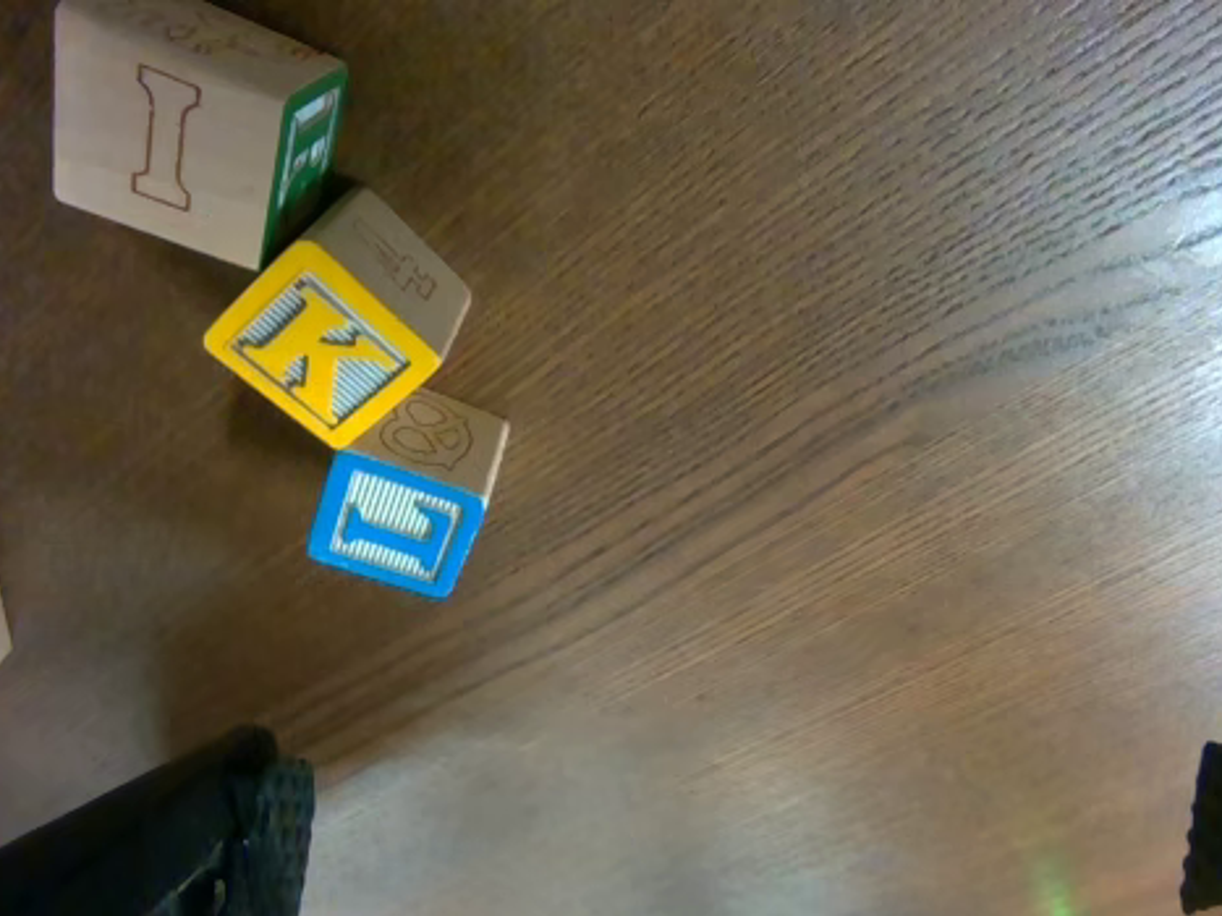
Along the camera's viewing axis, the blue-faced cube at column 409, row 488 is 16 centimetres out.
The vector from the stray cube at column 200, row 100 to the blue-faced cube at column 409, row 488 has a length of 7 centimetres.
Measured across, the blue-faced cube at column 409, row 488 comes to 3 centimetres.
